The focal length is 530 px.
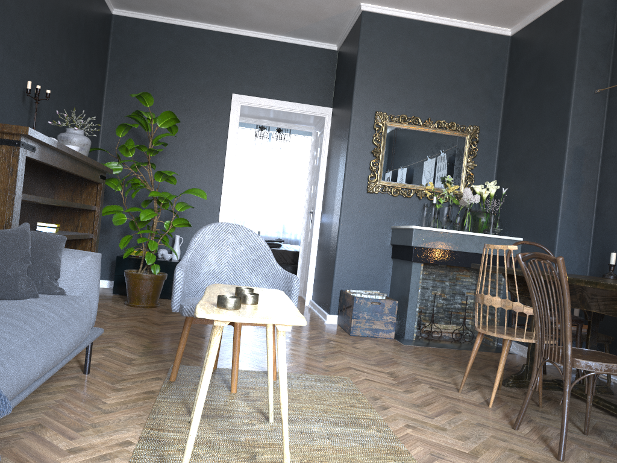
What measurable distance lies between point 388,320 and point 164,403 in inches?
101

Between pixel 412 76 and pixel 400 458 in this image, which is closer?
pixel 400 458

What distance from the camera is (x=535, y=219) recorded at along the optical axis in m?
4.47

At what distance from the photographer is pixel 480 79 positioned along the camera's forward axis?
17.0 ft

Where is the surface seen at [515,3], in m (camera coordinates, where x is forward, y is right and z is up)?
(4.66, 1.81, 2.06)

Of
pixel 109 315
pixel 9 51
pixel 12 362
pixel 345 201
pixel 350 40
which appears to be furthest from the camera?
pixel 350 40

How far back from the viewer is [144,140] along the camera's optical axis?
5.84 m

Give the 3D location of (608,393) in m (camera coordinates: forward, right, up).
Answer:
(3.35, 1.88, -0.97)

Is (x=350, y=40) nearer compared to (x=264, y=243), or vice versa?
(x=264, y=243)

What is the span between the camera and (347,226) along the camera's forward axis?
503 cm

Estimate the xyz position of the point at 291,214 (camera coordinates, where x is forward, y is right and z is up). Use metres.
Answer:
(10.62, -0.33, 0.51)

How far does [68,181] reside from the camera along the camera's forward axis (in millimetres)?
4415

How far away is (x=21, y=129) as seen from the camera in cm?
263

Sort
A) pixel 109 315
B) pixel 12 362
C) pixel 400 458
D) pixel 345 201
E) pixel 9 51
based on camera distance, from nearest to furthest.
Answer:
pixel 12 362
pixel 400 458
pixel 9 51
pixel 109 315
pixel 345 201

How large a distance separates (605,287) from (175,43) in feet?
16.8

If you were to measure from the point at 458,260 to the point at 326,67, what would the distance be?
113 inches

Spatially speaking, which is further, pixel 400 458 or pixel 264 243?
pixel 264 243

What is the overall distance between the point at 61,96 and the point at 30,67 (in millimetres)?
715

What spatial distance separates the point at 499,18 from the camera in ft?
16.4

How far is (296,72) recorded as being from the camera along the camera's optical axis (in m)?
6.07

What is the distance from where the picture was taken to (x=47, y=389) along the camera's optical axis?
2311 mm

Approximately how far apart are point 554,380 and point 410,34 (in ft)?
11.1

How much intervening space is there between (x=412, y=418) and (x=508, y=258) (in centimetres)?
170
